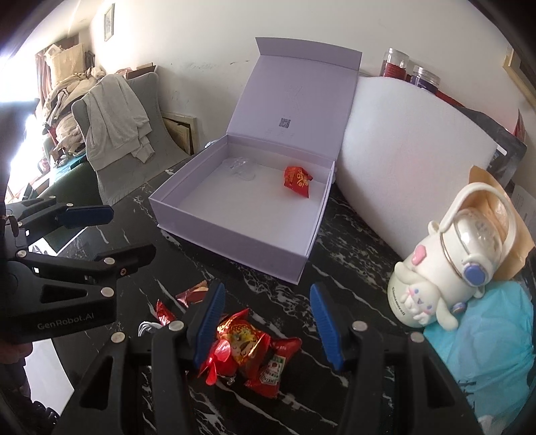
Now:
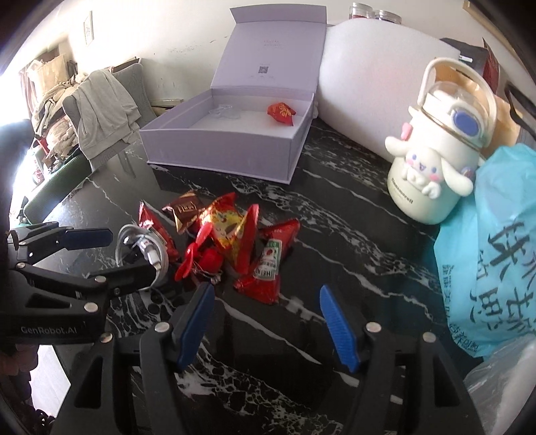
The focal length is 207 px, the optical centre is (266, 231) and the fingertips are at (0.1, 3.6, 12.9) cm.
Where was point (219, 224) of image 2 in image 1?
[235, 343]
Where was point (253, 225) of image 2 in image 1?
[264, 348]
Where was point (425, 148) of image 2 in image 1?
[429, 283]
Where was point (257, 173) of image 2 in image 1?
[269, 270]
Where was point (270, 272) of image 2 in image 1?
[273, 380]
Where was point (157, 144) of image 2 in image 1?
[168, 217]
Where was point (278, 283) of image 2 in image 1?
[279, 385]
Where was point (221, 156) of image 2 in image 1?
[235, 250]
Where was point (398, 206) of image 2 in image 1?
[392, 310]
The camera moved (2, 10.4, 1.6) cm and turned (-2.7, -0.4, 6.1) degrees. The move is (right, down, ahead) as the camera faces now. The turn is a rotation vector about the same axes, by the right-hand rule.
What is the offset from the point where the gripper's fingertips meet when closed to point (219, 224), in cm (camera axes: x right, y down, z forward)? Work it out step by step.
Same point in image 1: (235, 343)
Lens distortion: too large to triangulate
Estimated depth ≈ 15.9 cm
Right of the camera = (x - centre x) * depth / focal length = (219 - 266) * 15.9 / 207 = -3.6 cm
Down from the camera = (y - centre y) * depth / focal length = (224 - 231) * 15.9 / 207 = -0.5 cm
From the fingertips = (right, down, depth) - fingertips = (-3.6, -0.5, 15.9) - (0.1, 3.6, 12.9) = (-3.7, -4.1, 3.0) cm
If I closed now, would that point be between the fingertips? no
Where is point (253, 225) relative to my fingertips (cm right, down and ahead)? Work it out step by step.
Same point in image 1: (264, 348)
Lens distortion: too large to triangulate
Estimated depth ≈ 15.4 cm
Right of the camera = (x - centre x) * depth / focal length = (253 - 266) * 15.4 / 207 = -1.0 cm
Down from the camera = (y - centre y) * depth / focal length = (225 - 231) * 15.4 / 207 = -0.4 cm
From the fingertips = (right, down, depth) - fingertips = (-1.0, -0.4, 15.4) - (0.1, 3.6, 12.9) = (-1.1, -4.0, 2.5) cm
If I closed now, would that point be between the fingertips? no
